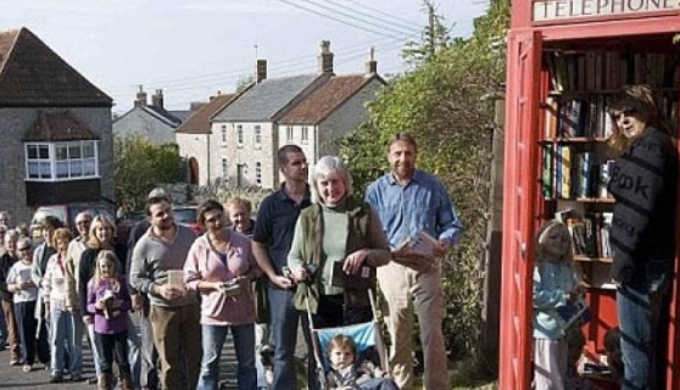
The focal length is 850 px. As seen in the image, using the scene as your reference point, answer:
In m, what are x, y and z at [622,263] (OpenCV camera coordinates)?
(1.59, 0.39, 4.86)

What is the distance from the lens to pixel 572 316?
5406 millimetres

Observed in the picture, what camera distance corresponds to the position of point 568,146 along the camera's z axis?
6741mm

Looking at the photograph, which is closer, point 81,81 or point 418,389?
point 418,389

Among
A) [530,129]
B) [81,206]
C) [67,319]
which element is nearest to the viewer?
[530,129]

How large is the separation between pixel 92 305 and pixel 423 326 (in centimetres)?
310

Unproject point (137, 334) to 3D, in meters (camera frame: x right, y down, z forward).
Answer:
(-1.95, 1.34, 8.11)

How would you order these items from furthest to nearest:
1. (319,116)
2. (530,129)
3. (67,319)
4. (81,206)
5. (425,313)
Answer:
(319,116), (81,206), (67,319), (425,313), (530,129)

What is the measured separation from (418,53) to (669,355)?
20.6 feet

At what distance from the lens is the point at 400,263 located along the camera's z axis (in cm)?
600

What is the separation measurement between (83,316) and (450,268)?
3.41 meters

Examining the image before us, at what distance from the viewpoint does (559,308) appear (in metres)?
5.36

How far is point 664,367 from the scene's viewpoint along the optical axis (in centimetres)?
504

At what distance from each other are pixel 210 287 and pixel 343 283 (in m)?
1.25

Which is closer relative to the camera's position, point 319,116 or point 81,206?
point 81,206

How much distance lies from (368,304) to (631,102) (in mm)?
2083

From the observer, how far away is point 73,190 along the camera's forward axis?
35.2m

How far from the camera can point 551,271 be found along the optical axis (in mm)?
5408

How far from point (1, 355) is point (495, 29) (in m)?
7.06

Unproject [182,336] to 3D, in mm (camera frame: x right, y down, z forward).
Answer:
(-1295, 1165, 6925)

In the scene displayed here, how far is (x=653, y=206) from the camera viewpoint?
4743mm

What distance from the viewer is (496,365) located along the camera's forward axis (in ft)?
23.2

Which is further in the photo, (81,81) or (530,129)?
(81,81)
